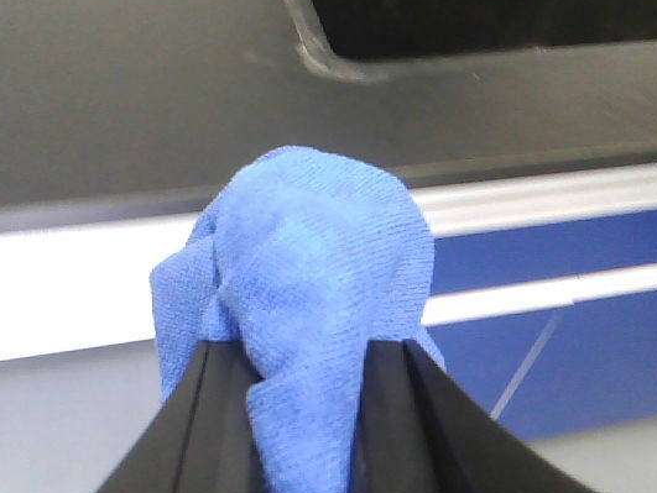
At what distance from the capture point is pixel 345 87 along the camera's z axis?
486 millimetres

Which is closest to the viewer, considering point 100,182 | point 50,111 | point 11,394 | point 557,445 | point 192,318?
point 192,318

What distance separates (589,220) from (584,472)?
0.66 metres

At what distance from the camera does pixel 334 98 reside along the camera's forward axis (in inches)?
18.71

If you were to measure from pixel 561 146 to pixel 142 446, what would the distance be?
434mm

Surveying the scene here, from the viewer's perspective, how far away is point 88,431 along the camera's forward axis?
122.1cm

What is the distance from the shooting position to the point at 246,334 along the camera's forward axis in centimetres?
10.1

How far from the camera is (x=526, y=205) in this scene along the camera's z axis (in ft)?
1.70

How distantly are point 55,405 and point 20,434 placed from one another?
0.256ft

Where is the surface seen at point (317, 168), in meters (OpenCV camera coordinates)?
(-0.002, -0.017, 0.132)

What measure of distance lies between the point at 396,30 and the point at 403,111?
1.628ft

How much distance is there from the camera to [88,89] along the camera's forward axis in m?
0.47

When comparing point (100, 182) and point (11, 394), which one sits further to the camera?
point (11, 394)

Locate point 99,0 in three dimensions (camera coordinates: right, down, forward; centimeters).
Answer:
(-21.0, -22.7, 55.8)

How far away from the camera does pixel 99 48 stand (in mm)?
504

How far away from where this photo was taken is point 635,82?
520mm

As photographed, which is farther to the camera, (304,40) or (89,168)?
(304,40)

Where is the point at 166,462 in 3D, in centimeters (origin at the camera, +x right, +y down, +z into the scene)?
(-2.1, 2.8, 8.0)

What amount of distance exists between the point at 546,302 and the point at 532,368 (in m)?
0.15

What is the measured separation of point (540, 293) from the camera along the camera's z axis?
66.1 cm

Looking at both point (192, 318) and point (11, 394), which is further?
point (11, 394)

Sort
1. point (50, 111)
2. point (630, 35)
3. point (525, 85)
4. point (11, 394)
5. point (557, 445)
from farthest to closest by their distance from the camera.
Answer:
point (11, 394)
point (557, 445)
point (630, 35)
point (525, 85)
point (50, 111)

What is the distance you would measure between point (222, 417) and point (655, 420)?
3.976 feet
